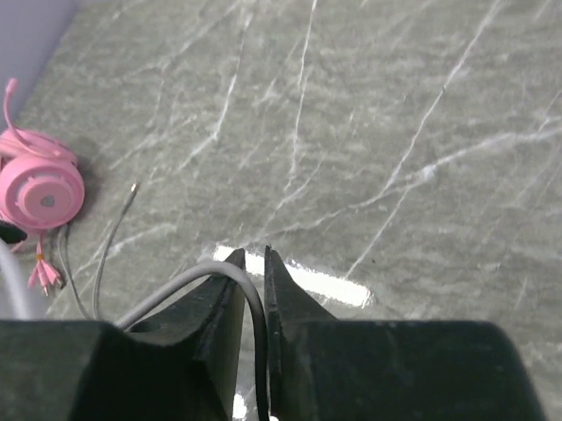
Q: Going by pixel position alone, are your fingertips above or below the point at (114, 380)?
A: above
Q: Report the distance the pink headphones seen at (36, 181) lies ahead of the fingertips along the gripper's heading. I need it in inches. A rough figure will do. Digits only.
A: 10
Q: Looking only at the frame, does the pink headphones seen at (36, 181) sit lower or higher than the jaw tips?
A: higher
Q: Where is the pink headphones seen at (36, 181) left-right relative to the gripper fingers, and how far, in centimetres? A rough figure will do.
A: 29 to the left
